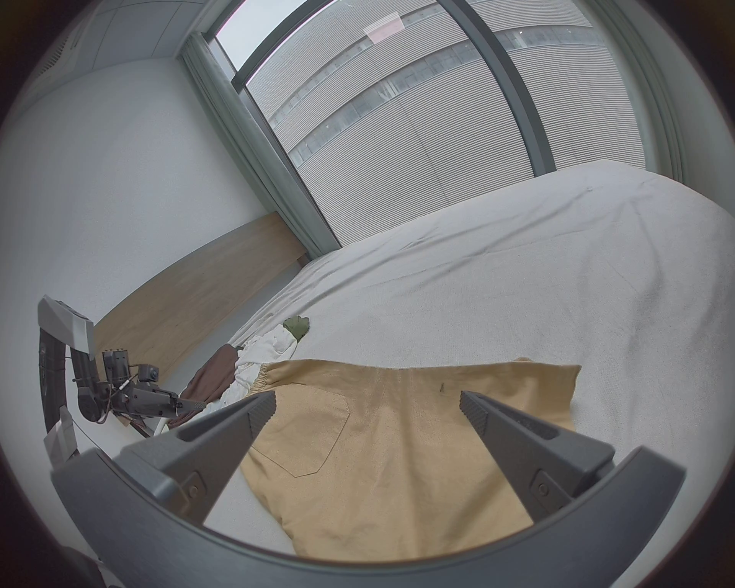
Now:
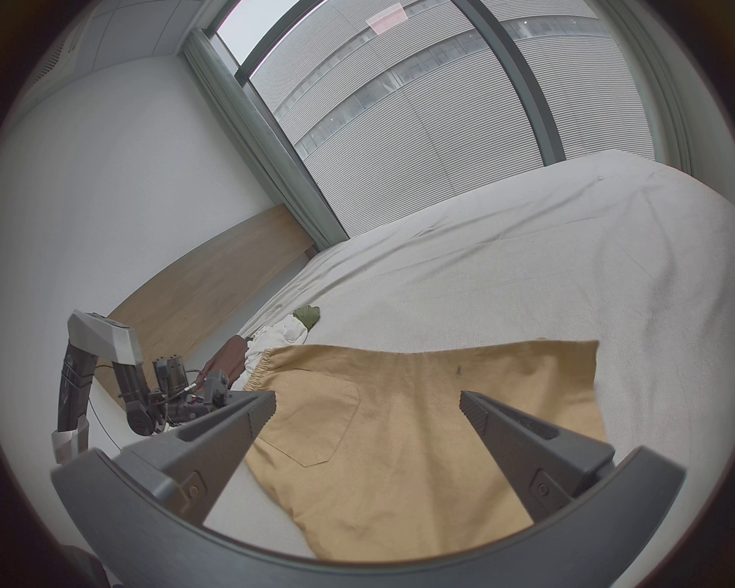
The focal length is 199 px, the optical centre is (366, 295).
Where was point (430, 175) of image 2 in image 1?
[422, 186]
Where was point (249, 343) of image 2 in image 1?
[240, 353]
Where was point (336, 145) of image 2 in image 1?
[329, 155]
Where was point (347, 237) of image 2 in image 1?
[339, 246]
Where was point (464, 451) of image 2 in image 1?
[441, 465]
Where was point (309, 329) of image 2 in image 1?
[298, 340]
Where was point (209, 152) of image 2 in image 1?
[204, 159]
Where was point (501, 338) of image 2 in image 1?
[482, 355]
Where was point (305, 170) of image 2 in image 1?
[299, 178]
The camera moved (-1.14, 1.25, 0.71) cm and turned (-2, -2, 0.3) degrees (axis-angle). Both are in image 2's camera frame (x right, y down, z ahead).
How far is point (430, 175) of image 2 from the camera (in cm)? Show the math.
Match in image 1: (422, 186)
Lens distortion: too large to triangulate
Depth by eye ≈ 98.7 cm
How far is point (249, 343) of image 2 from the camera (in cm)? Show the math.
Match in image 1: (240, 353)
Lens distortion: too large to triangulate
Depth by eye ≈ 57.3 cm
